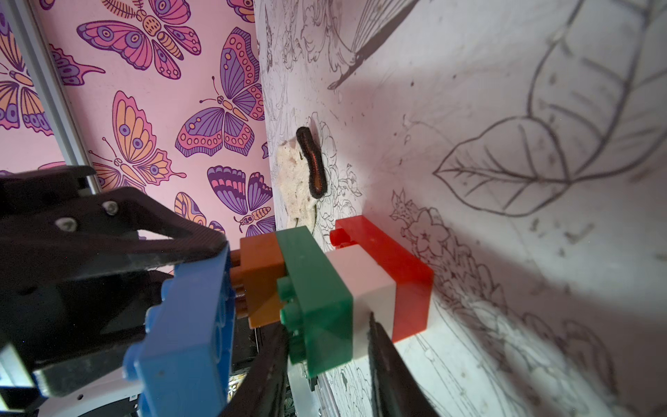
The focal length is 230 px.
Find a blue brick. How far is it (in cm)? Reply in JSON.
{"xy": [184, 325], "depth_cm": 7.9}
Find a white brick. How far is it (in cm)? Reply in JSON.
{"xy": [361, 285], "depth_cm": 9.1}
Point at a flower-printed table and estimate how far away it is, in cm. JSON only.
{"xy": [541, 307], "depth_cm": 6.3}
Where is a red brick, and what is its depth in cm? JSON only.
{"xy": [403, 282], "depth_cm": 9.3}
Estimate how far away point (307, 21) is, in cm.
19.5
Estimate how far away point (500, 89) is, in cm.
6.6
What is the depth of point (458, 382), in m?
0.095
